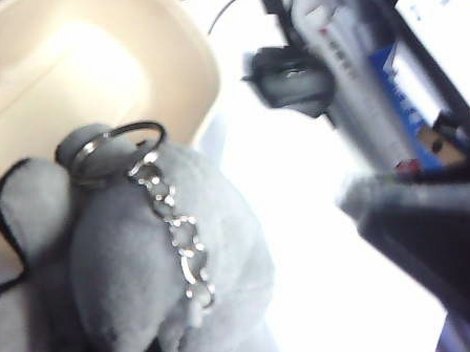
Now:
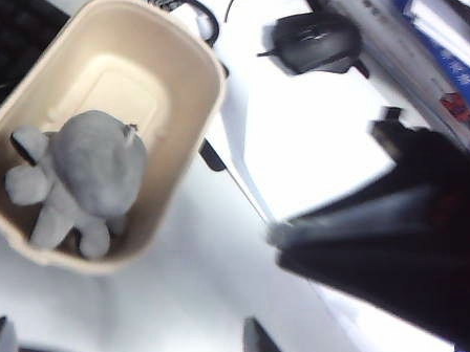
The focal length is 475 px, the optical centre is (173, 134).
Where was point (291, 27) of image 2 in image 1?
[273, 57]
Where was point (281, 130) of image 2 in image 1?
[253, 162]
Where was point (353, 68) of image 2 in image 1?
[323, 115]
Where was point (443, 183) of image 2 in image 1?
out of view
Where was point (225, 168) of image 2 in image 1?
hidden
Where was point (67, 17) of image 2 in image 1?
out of view
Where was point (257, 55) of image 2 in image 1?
[240, 79]
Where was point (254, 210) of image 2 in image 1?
hidden
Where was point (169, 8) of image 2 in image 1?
hidden
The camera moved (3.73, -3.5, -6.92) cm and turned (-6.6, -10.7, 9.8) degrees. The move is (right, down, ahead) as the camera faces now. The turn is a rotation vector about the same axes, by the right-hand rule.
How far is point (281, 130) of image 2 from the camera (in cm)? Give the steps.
Match in image 1: (253, 162)
Lens distortion: small
Corrected for the turn = (253, 162) rotated by (6.6, 10.7, -9.8) degrees = (347, 85)
Disparity in x = 347 - 281 = 66 px
Pixels from centre = 347 - 173 = 174 px
Depth = (focal length * move right - pixels from centre * move ahead) / disparity = (475 * 3.73 - 174 * (-6.92)) / 66 = (1771.75 - (-1204.08)) / 66 = 2975.83 / 66 = 45.1 cm
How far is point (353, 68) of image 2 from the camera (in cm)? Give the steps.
Match in image 1: (323, 115)
Lens distortion: small
Corrected for the turn = (323, 115) rotated by (6.6, 10.7, -9.8) degrees = (420, 20)
Disparity in x = 420 - 353 = 67 px
Pixels from centre = 420 - 173 = 247 px
Depth = (focal length * move right - pixels from centre * move ahead) / disparity = (475 * 3.73 - 247 * (-6.92)) / 67 = (1771.75 - (-1709.24)) / 67 = 3480.99 / 67 = 52.0 cm
